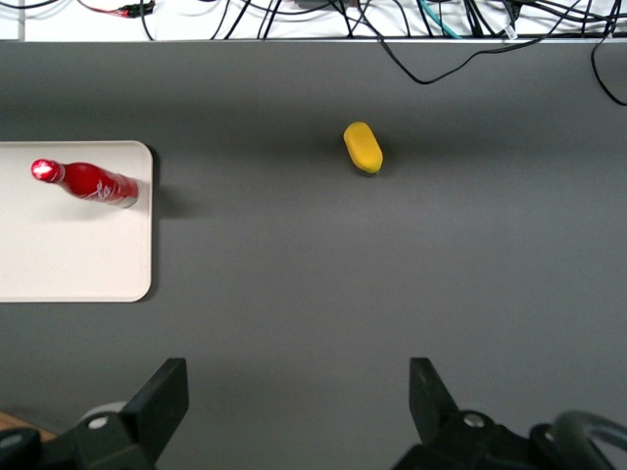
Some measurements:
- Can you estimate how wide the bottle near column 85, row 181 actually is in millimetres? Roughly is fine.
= 48
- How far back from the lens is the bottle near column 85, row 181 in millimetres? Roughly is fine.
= 504
